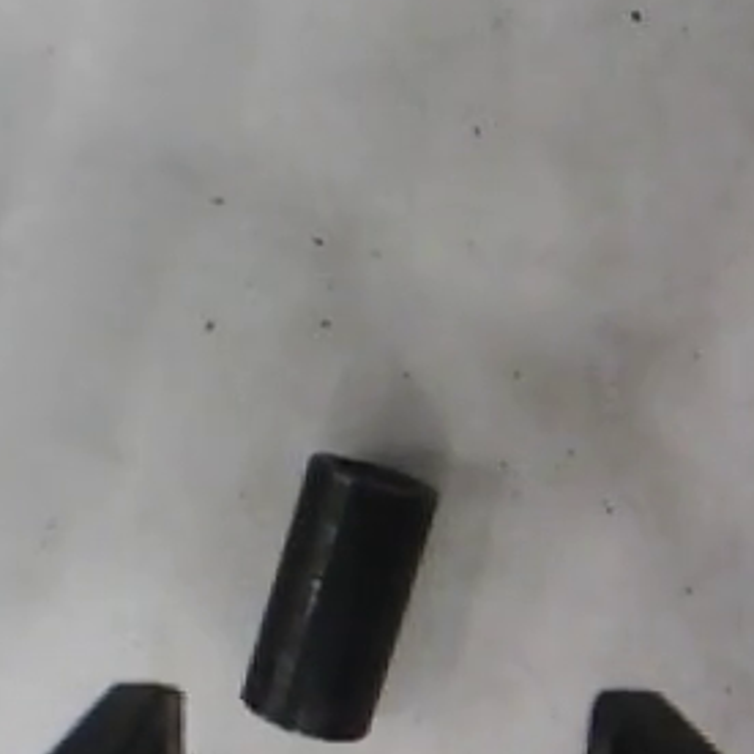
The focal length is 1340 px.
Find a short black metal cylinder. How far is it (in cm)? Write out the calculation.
Pixel: (342, 599)
Opposite edges: (299, 734), (378, 466)
Size in pixels = √((378 - 299)² + (734 - 466)²) = 279 px
Real size ≈ 3.6 cm
Distance from the camera = focal length × real size / size in pixels = 1340 × 3.6 / 279 = 17.3 cm
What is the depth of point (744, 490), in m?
0.177
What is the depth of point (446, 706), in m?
0.186
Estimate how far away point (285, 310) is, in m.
0.187
